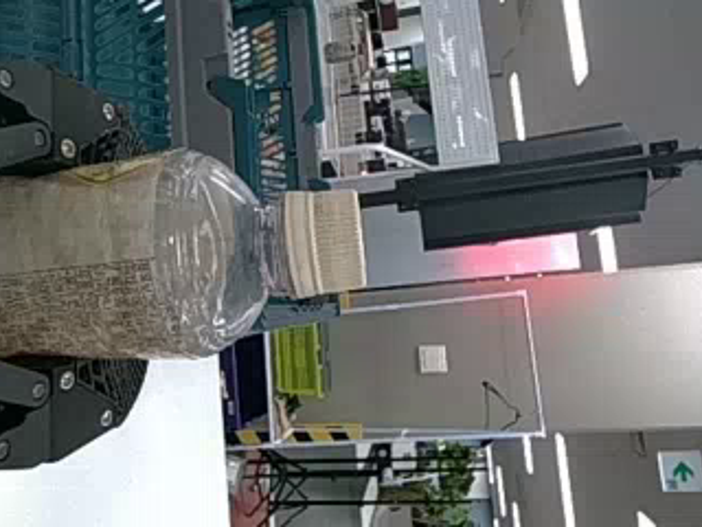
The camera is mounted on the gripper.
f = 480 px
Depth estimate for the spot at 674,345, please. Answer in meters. 2.134 meters
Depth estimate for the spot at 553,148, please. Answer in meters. 1.635 meters
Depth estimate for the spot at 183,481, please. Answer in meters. 0.661 meters
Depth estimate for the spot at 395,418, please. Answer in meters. 2.280 meters
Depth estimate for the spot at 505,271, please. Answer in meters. 2.296 meters
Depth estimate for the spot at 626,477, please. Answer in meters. 4.054 meters
